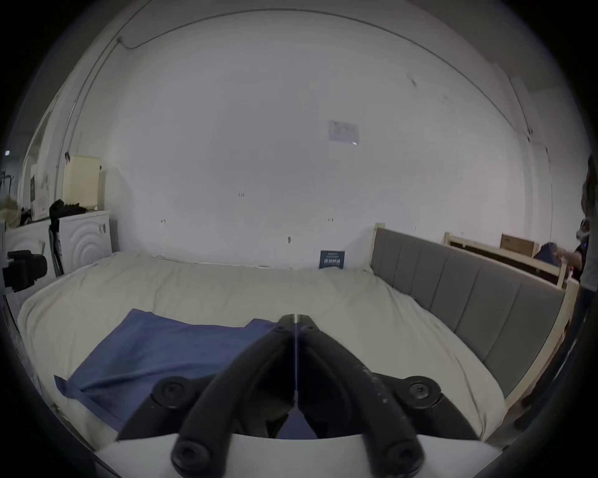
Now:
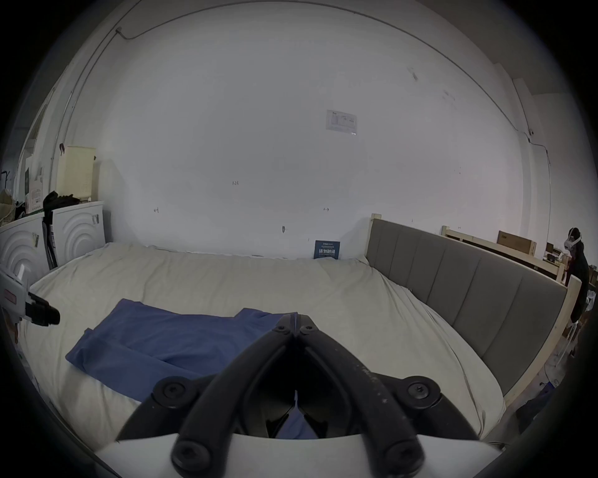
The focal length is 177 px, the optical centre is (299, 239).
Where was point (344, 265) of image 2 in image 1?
[349, 274]
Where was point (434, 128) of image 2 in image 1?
[434, 135]
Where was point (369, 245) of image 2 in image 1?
[373, 253]
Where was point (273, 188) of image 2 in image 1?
[279, 199]
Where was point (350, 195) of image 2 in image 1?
[353, 205]
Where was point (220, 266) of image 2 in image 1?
[228, 277]
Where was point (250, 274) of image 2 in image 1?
[258, 284]
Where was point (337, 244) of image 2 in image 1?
[342, 253]
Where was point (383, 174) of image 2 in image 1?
[385, 183]
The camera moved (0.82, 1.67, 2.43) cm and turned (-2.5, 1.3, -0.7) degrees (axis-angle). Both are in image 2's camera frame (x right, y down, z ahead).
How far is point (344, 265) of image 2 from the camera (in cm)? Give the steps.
In image 1: (349, 274)
Lens distortion: small
Without the rotation = (349, 274) rotated by (2.5, -1.3, 0.7) degrees = (344, 266)
Shift in y = 266 - 265 = 1 px, too small to triangulate
Depth ≈ 104.3 cm
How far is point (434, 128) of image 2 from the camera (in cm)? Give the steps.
In image 1: (434, 135)
Lens distortion: too large to triangulate
Depth ≈ 107.1 cm
